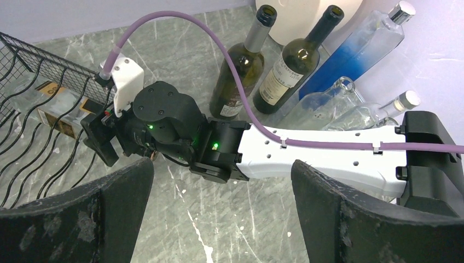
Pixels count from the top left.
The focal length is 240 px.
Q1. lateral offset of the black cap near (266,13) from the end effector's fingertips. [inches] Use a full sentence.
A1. The lateral shift required before the jaws line up with the black cap near (266,13) is 2.1in right.

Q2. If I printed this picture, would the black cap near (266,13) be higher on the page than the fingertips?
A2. Yes.

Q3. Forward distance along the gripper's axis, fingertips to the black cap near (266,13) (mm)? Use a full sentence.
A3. Measured along the approach axis, the fingertips are short of the black cap near (266,13) by 255mm.

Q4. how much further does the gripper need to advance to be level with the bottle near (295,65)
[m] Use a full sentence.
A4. In the gripper's forward direction, the gap from the tips to the bottle near (295,65) measures 0.300m.

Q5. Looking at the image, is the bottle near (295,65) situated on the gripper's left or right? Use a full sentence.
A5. The lateral correction needed for the bottle near (295,65) is to the right.

